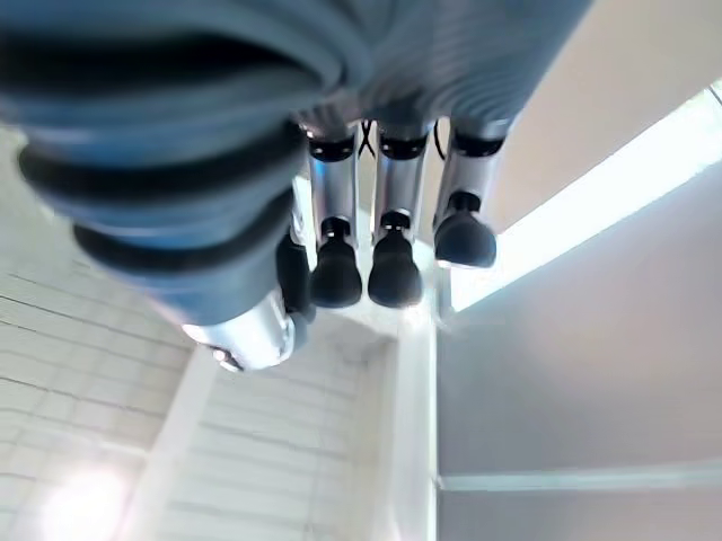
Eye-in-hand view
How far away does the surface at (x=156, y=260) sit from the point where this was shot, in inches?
2.4 inches
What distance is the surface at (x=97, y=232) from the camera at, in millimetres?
61 millimetres
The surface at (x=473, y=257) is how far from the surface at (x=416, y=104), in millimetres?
56 millimetres
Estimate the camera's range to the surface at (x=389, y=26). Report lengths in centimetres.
6.2 centimetres
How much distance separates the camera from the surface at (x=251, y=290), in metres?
0.073 metres
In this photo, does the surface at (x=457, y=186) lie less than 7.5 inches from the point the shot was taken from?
yes
